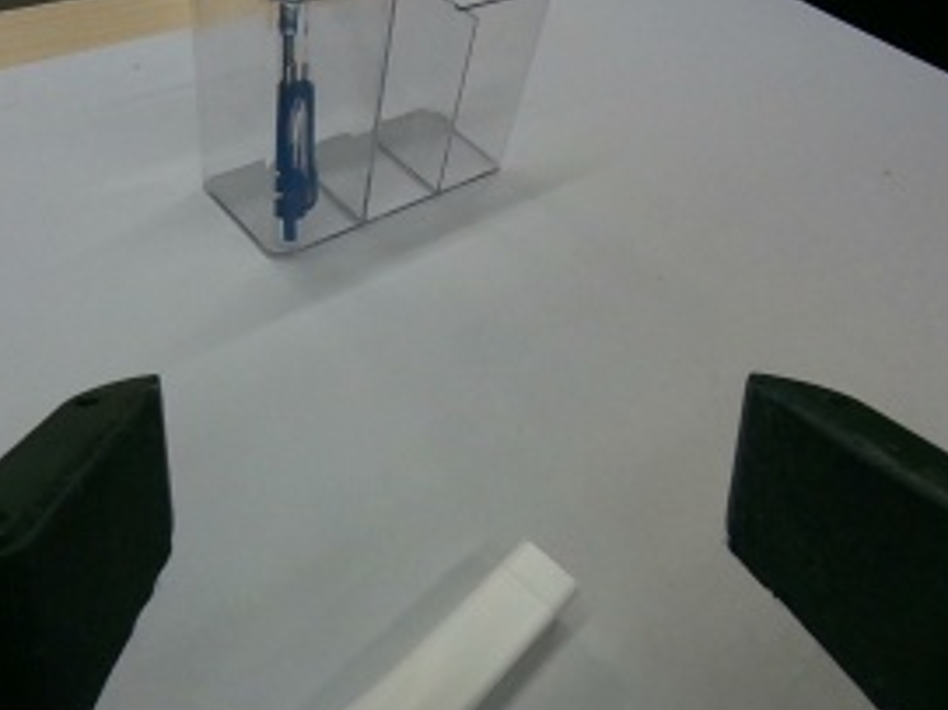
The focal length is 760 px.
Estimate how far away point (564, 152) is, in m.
0.374
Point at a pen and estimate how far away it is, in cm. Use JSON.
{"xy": [292, 110], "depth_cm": 24.8}
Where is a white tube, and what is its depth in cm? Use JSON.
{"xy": [432, 687], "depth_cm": 17.7}
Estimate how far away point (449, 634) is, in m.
0.186
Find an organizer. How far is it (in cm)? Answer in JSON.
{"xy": [386, 92], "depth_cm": 26.7}
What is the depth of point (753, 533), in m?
0.093
